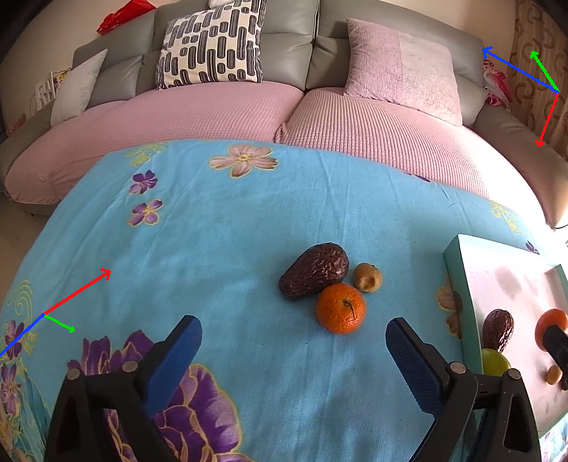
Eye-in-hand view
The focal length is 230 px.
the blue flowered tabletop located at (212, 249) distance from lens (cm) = 19.9
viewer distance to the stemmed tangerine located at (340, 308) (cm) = 14.4
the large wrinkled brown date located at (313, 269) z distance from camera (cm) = 16.5
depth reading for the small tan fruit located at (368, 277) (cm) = 17.1
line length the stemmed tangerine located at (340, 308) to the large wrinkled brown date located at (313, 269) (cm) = 3.5
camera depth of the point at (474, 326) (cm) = 12.7
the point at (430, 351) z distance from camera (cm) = 7.1
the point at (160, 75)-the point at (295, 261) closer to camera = point at (295, 261)
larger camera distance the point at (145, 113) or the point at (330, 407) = point at (145, 113)
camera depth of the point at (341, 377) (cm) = 13.1
